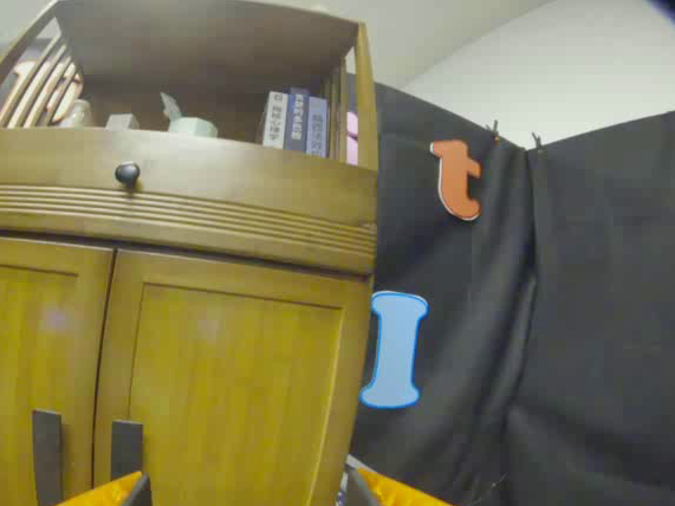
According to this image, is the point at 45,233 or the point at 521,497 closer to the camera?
the point at 45,233

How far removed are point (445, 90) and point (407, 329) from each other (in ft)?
5.891

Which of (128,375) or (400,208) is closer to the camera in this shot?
(128,375)

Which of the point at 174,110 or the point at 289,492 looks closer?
the point at 289,492

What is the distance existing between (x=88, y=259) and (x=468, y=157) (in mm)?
1167

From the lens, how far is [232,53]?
742mm

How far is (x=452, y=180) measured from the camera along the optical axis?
1.121 metres

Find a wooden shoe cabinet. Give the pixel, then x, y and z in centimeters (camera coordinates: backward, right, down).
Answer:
[131, 358], at (-32.5, -20.5, 11.7)

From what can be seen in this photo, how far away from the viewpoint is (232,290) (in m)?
0.383

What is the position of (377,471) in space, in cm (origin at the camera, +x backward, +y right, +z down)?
(-82.3, 13.6, 61.8)

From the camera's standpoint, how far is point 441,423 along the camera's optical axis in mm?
910

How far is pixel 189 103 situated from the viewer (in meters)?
0.842

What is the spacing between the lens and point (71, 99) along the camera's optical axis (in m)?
0.702

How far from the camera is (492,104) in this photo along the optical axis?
165.8cm

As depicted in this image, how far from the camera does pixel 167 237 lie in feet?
1.211

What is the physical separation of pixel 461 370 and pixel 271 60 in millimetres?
1001

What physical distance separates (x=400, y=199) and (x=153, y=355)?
0.838 m

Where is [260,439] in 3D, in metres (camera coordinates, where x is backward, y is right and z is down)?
(-0.357, -0.076, 0.228)
